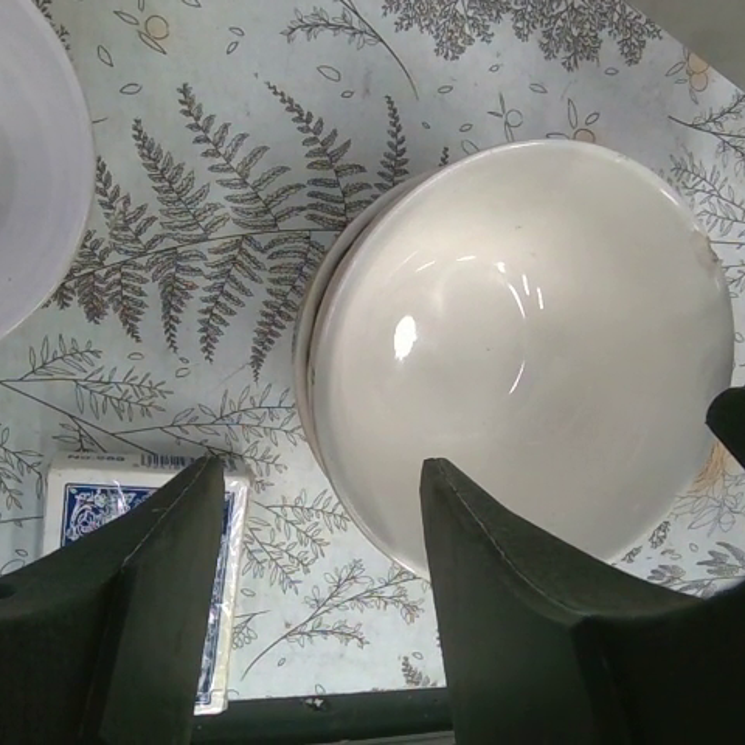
Say how far the tool tip is from the white bowl @ (526,322). Use m. Digits only. 0.103
